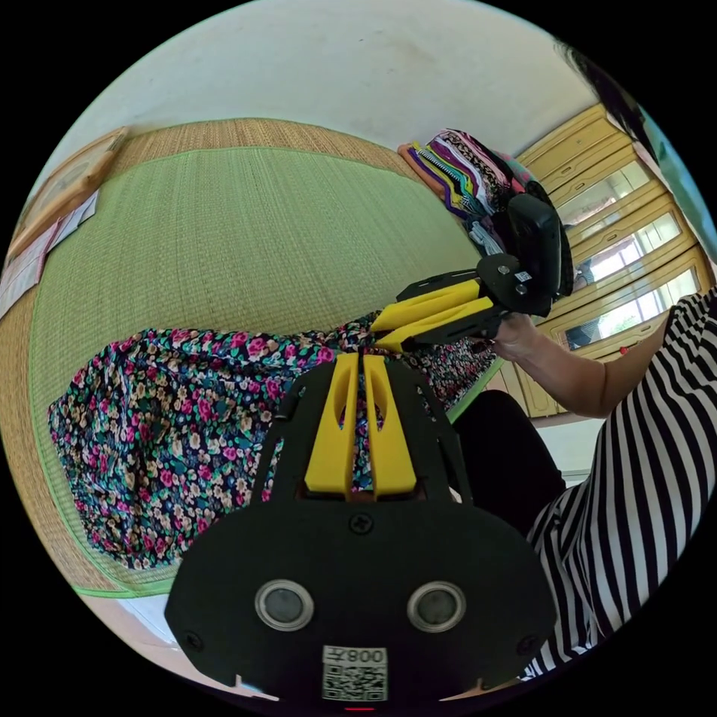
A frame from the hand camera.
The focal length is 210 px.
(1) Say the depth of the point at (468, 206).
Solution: 57 cm.
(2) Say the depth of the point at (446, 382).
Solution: 30 cm.
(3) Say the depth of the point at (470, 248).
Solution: 56 cm.
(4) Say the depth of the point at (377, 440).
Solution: 7 cm.
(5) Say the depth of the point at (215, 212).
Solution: 21 cm.
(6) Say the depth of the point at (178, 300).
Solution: 17 cm.
